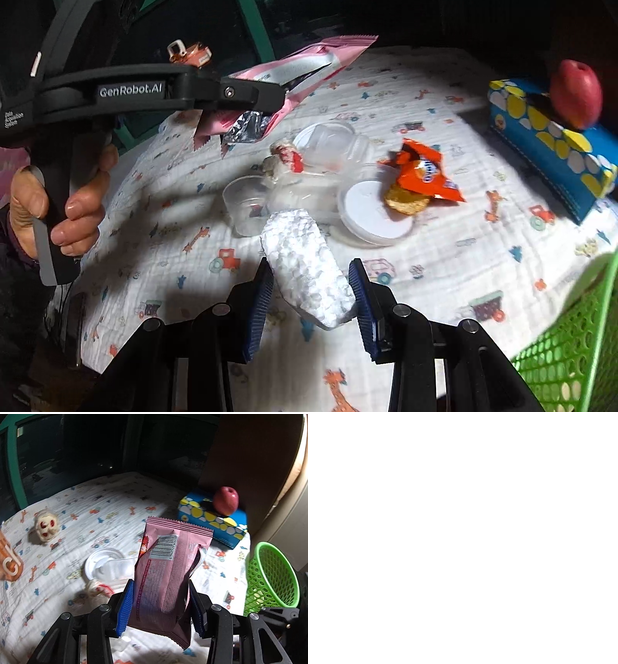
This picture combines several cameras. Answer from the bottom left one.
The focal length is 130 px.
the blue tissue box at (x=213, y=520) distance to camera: 36.3 centimetres.
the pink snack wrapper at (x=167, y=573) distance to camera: 11.0 centimetres.
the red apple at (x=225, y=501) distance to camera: 32.6 centimetres.
